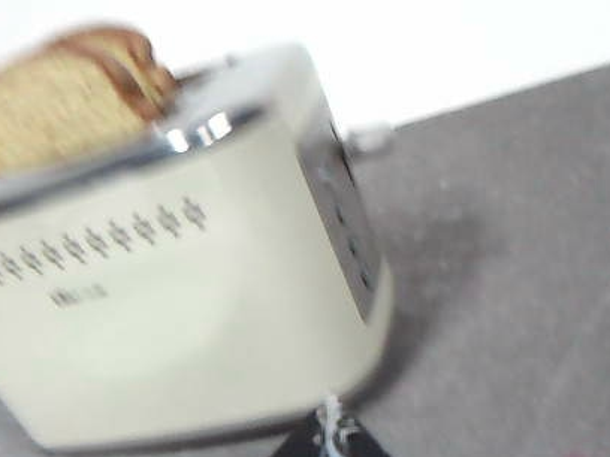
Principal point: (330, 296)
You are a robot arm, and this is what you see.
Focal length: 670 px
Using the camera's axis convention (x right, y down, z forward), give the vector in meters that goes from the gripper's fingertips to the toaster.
[-0.074, -0.032, 0.200]
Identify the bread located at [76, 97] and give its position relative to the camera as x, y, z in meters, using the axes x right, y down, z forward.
[-0.133, -0.104, 0.355]
